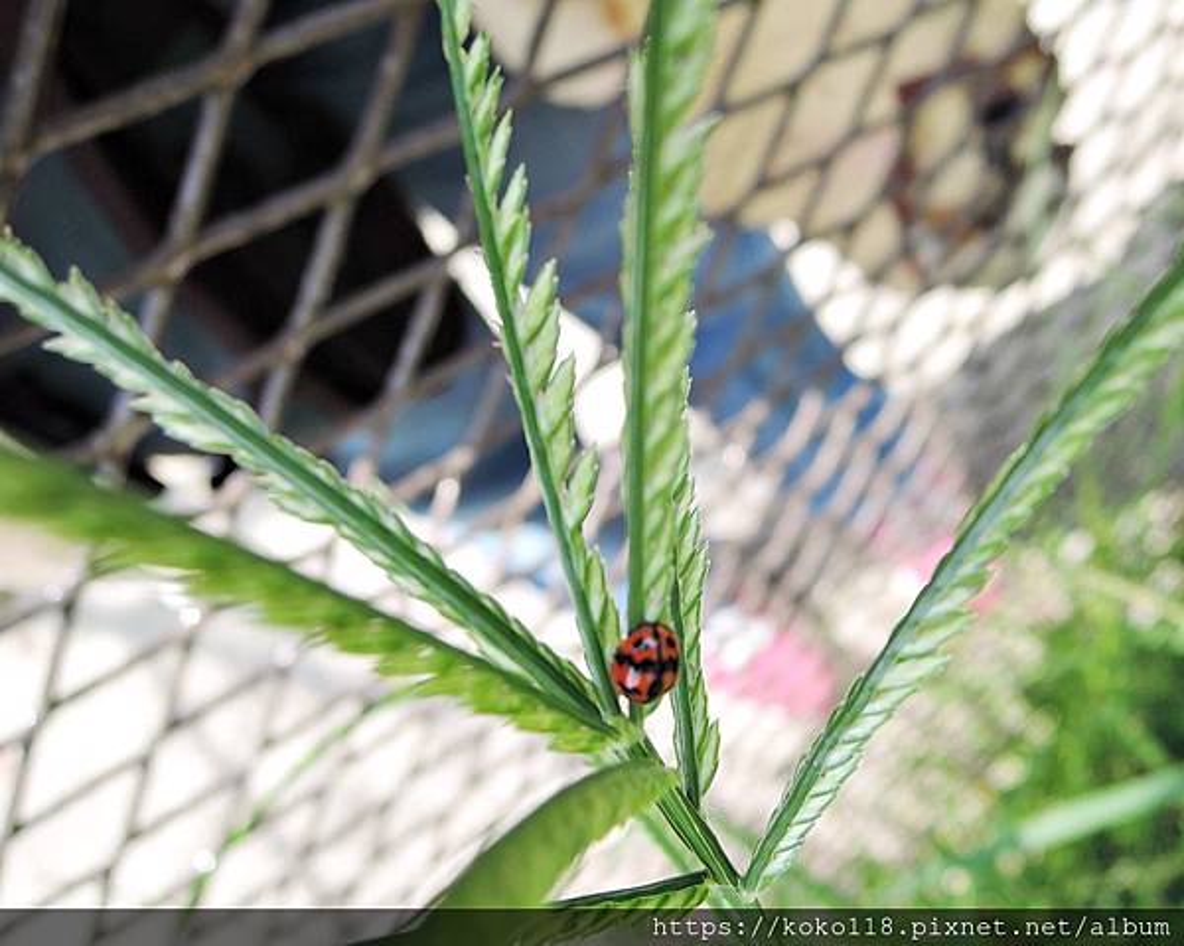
Q1. If I'm looking through this camera, how far away is the ladybug shell at pixel (x=646, y=662)? Give it in cm.
A1. 10.6

Q2. Report the point-to-point distance between the serrated grass leaf at pixel (x=691, y=636) and the ladybug shell at pixel (x=646, y=662). Give it in cm.
A2. 0.4

Q3. Tell me the distance from the viewpoint to pixel (x=95, y=334). Give it in cm.
A3. 10.2

Q4. Work out how far the serrated grass leaf at pixel (x=691, y=636) is from the camera's viewpoint. Give it in cm.
A4. 10.8

Q5. Tell me the distance between pixel (x=626, y=644) and pixel (x=565, y=504). Give it in cm.
A5. 0.9

Q6. Please report the distance between the lens and pixel (x=626, y=644). Give it in cm.
A6. 10.2

Q7. Depth estimate for pixel (x=565, y=504), please. Give it in cm.
A7. 10.4

